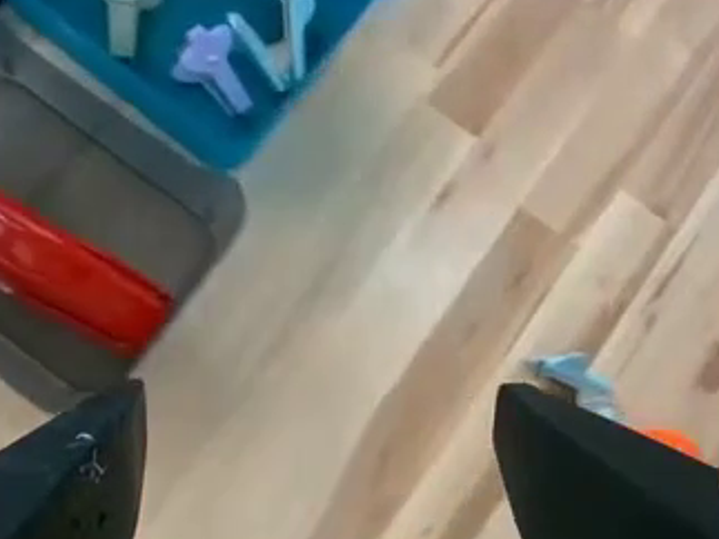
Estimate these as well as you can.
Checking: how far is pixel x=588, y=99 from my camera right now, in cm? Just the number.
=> 47.8
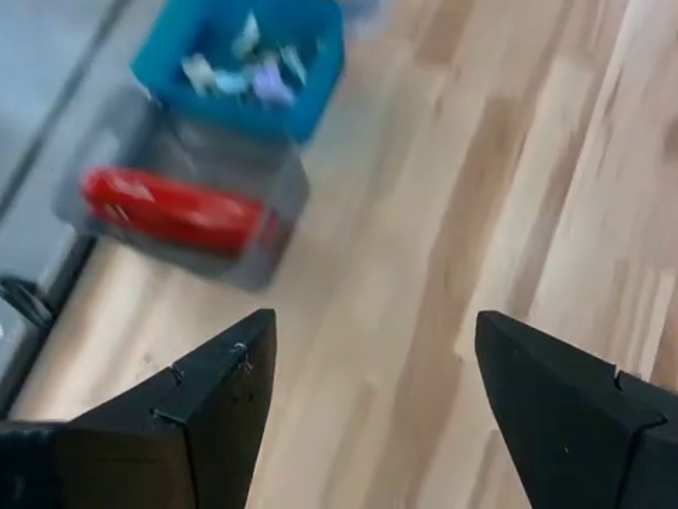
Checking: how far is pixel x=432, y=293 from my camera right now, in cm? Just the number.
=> 37.8
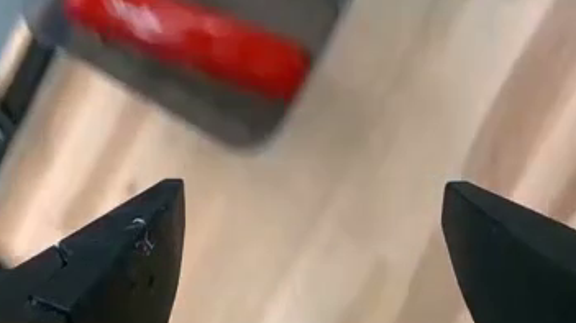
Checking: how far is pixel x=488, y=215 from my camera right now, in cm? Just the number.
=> 8.9
